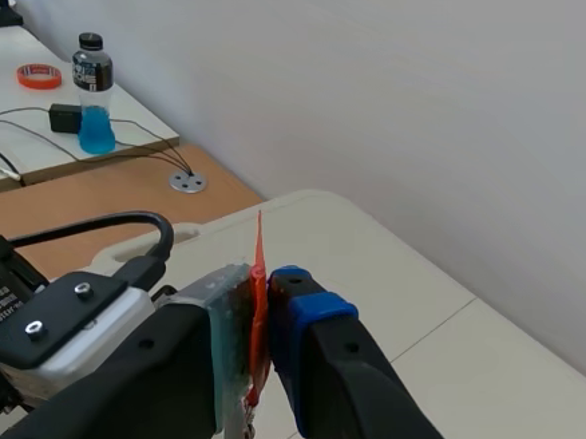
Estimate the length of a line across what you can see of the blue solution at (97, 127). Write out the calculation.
Actual span ≈ 9.3 cm
Edges: (97, 106), (97, 153)
Span in pixels = 153 - 106 = 47 px
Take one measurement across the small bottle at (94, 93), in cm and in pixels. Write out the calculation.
Actual span ≈ 23.2 cm
Edges: (90, 32), (99, 153)
Span in pixels = √((99 - 90)² + (153 - 32)²) = 121 px
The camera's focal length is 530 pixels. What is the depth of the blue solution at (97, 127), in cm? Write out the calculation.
Depth = focal length · actual span / span in pixels = 530 · 9.3 / 47 = 104.9 cm
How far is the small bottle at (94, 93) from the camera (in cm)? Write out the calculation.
Depth = focal length · actual span / span in pixels = 530 · 23.2 / 121 = 101.6 cm
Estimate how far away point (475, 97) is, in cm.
68.7
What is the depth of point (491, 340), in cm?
59.0
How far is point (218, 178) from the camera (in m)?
1.10
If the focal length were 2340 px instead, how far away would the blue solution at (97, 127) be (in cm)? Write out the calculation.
Depth = focal length · actual span / span in pixels = 2340 · 9.3 / 47 = 463.0 cm
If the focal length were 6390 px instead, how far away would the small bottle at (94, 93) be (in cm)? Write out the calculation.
Depth = focal length · actual span / span in pixels = 6390 · 23.2 / 121 = 1225.2 cm
